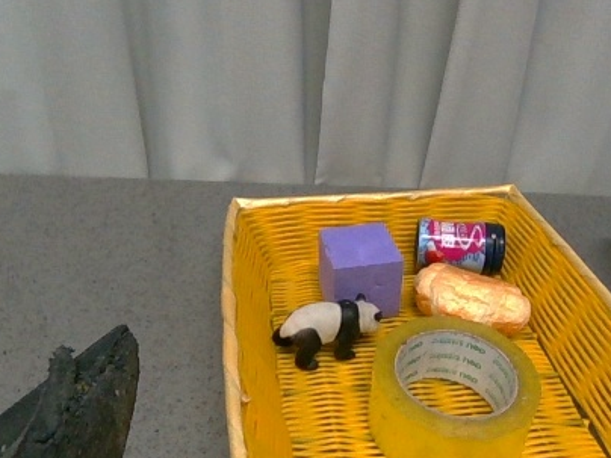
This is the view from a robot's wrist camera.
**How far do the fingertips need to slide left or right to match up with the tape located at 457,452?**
0.070 meters right.

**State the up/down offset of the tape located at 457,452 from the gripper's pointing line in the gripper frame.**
0.233 meters down.

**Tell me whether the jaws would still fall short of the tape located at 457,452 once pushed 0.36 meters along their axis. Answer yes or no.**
No.

